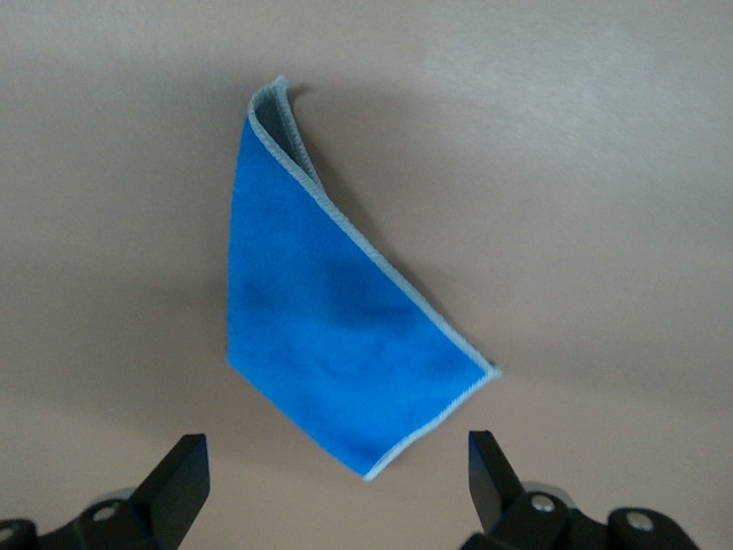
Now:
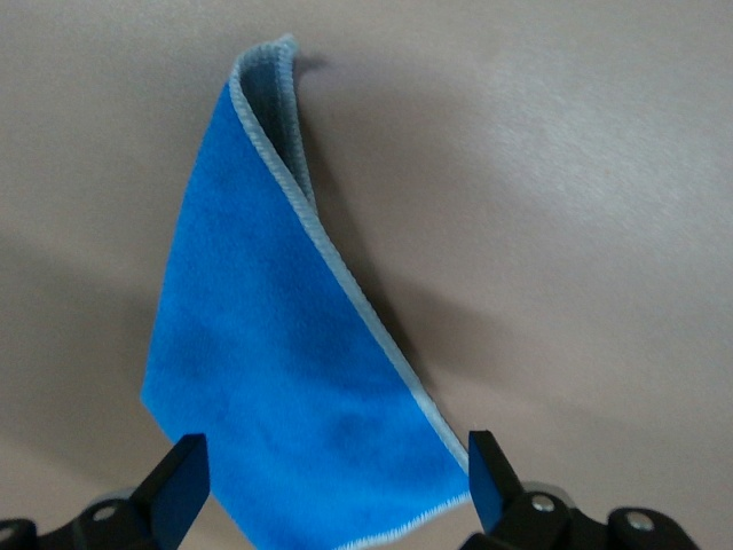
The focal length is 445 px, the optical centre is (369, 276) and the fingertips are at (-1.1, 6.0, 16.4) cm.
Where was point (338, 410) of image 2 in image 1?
[371, 333]
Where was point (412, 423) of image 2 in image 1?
[428, 332]
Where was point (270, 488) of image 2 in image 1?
[336, 408]
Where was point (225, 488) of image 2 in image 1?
[302, 416]
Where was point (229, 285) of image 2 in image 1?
[276, 259]
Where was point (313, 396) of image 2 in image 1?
[351, 326]
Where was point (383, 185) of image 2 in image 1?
[368, 164]
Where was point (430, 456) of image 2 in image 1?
[447, 355]
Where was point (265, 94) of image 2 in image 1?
[272, 119]
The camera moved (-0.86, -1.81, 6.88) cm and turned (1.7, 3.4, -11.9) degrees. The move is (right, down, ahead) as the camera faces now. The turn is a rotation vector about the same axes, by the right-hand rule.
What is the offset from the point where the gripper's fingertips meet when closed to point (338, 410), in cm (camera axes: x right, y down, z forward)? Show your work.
In image 1: (371, 333)
Lens distortion: small
Corrected for the turn = (371, 333) rotated by (-1.7, -3.4, 11.9) degrees = (331, 343)
Shift in y = 343 − 410 = -67 px
Pixels from centre = 343 − 276 = 67 px
Depth = (focal length × move down − pixels from centre × move ahead) ÷ shift = (445 × (-1.81) − 67 × 6.88) ÷ (-67) = (-805.45 − 460.96) ÷ (-67) = -1266.41 ÷ (-67) = 18.9 cm
Right of the camera = (x − centre x) × depth ÷ focal length = (338 − 369) × 18.9 ÷ 445 = -1.3 cm
Down from the camera = (y − centre y) × depth ÷ focal length = (410 − 276) × 18.9 ÷ 445 = 5.7 cm
Offset = (right, down, depth) − fingertips = (-1.3, 5.7, 18.9) − (-1.1, 6.0, 16.4) = (-0.2, -0.3, 2.5) cm
Is that point where the fingertips would close? no
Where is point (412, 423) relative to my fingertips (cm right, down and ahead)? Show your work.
In image 1: (428, 332)
Lens distortion: small
Corrected for the turn = (428, 332) rotated by (-1.7, -3.4, 11.9) degrees = (388, 353)
Shift in y = 353 − 423 = -70 px
Pixels from centre = 353 − 276 = 77 px
Depth = (focal length × move down − pixels from centre × move ahead) ÷ shift = (445 × (-1.81) − 77 × 6.88) ÷ (-70) = (-805.45 − 529.76) ÷ (-70) = -1335.21 ÷ (-70) = 19.1 cm
Right of the camera = (x − centre x) × depth ÷ focal length = (412 − 369) × 19.1 ÷ 445 = 1.8 cm
Down from the camera = (y − centre y) × depth ÷ focal length = (423 − 276) × 19.1 ÷ 445 = 6.3 cm
Offset = (right, down, depth) − fingertips = (1.8, 6.3, 19.1) − (-1.1, 6.0, 16.4) = (2.9, 0.3, 2.7) cm
Is that point where the fingertips would close? no
